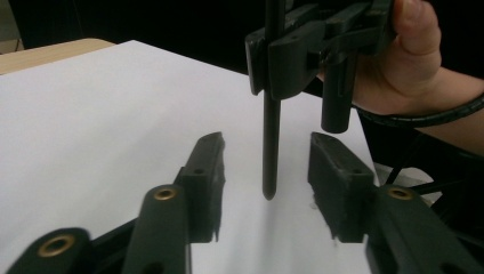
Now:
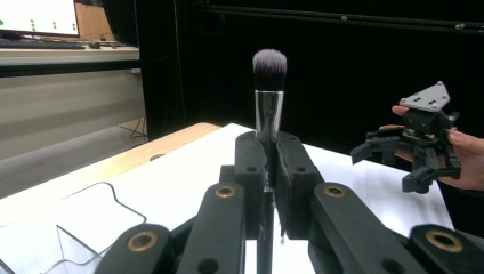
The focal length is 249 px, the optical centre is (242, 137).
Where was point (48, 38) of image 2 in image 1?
out of view
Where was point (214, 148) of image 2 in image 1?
[100, 68]
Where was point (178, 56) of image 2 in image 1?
out of view
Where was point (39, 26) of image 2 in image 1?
out of view
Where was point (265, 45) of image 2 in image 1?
out of view
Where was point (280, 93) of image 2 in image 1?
moved
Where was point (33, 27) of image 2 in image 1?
out of view
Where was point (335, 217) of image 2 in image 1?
on the gripper
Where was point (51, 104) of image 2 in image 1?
out of view
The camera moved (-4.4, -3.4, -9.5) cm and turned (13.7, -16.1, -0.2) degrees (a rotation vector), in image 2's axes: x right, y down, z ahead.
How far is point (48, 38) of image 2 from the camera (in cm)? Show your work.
Same point in image 1: out of view, so can't triangulate
Estimated depth ≈ 144.6 cm
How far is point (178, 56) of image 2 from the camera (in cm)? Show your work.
Same point in image 1: out of view, so can't triangulate
Estimated depth ≈ 141.8 cm
